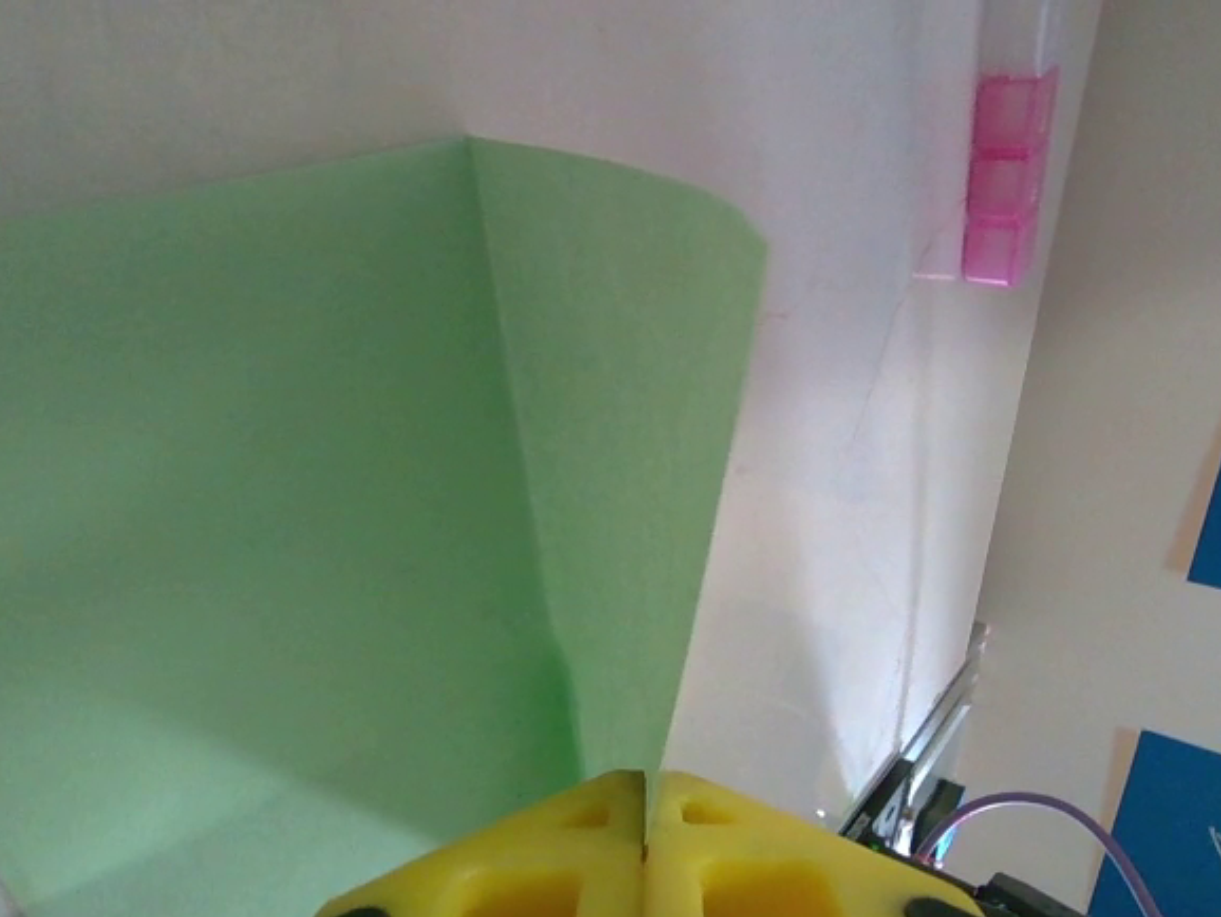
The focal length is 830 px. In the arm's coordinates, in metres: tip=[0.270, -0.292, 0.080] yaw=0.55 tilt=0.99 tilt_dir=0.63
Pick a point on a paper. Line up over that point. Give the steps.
Paper: at (263, 660)
Going straight down, the gripper lands at: (298, 654)
Offset right in the picture ≈ -0.006 m
Offset up in the picture ≈ 0.001 m
Picture right, in the arm's axes = (cos(yaw), sin(yaw)) = (cos(0.55), sin(0.55)) = (0.853, 0.523)
Picture up, in the arm's axes = (-sin(yaw), cos(yaw)) = (-0.523, 0.853)
Move = offset right × picture right + offset up × picture up = -0.006 × (0.853, 0.523) + 0.001 × (-0.523, 0.853) = (-0.006, -0.002) m
Goal = tip + move = (0.270, -0.292) + (-0.006, -0.002) = (0.264, -0.294) m
Length of the move = √((-0.006)² + (-0.002)²) = 0.006 m
Already lined up (within 0.02 m)? 0.006 < 0.02, so yes
